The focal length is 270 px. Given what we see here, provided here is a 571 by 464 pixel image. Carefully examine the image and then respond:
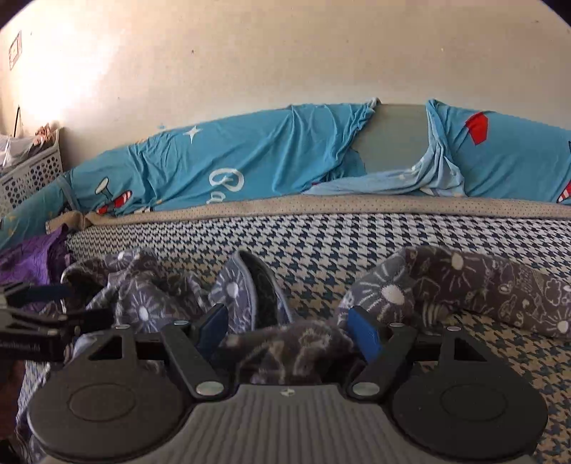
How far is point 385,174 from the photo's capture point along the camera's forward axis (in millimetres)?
410

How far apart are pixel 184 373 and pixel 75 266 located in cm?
38.5

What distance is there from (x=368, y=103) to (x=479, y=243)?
28.4cm

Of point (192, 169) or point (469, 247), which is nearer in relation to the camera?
point (469, 247)

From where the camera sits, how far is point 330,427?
4.5cm

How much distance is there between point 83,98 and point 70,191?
0.960ft

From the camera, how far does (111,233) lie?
0.531 metres

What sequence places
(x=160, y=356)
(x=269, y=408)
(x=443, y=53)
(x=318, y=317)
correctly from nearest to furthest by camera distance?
1. (x=269, y=408)
2. (x=160, y=356)
3. (x=318, y=317)
4. (x=443, y=53)

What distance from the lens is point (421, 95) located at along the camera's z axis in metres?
0.408

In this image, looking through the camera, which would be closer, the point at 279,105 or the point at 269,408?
the point at 269,408

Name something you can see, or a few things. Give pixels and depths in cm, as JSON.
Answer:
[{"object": "garment", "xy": [481, 285], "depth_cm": 21.8}]

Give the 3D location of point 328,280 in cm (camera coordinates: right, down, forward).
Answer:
(4.9, 3.8, 31.4)

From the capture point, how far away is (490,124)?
33.2 centimetres

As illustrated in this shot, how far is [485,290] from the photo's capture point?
218 mm

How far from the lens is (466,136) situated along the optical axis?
35.1cm

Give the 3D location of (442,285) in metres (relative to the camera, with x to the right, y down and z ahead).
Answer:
(0.148, 0.036, 0.222)

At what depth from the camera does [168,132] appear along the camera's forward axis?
509 millimetres

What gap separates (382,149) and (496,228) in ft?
0.755
